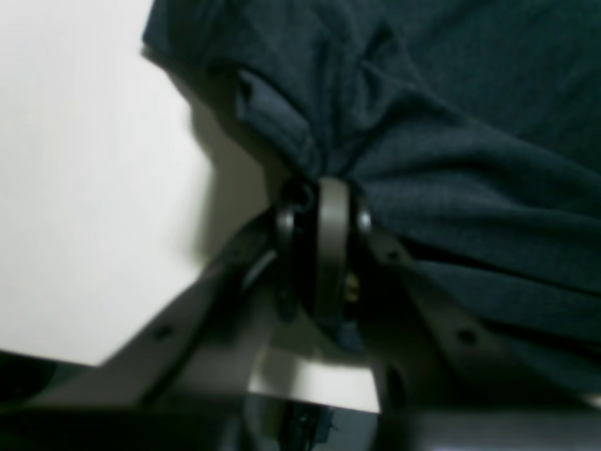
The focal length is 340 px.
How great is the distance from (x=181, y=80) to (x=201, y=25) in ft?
0.063

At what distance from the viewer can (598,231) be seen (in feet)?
0.462

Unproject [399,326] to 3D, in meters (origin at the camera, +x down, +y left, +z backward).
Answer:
(0.022, -0.022, -0.075)

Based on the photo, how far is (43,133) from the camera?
0.116 metres

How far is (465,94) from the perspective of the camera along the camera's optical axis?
14.2 cm

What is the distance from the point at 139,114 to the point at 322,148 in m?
0.065

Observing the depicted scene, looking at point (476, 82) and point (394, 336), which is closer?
point (394, 336)

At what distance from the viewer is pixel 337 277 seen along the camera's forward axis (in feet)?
0.316

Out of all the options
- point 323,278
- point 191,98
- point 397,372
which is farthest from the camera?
point 191,98

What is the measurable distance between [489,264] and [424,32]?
0.323 feet

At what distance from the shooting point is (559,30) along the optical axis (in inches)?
5.72

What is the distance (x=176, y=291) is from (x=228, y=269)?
0.173 ft

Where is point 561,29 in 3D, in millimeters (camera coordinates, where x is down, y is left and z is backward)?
(-87, -117, -145)

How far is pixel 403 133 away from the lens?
5.04 inches

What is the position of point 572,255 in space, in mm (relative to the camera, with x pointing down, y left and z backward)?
(13, -119, -142)

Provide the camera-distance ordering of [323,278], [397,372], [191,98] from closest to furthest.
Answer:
[397,372] → [323,278] → [191,98]

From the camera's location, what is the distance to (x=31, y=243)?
118 mm

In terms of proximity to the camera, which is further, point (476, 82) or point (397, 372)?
point (476, 82)

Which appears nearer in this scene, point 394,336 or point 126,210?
point 394,336

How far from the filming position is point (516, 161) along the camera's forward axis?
0.136 m

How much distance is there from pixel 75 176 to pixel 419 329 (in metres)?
0.119

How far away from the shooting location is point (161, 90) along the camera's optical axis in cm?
12.2
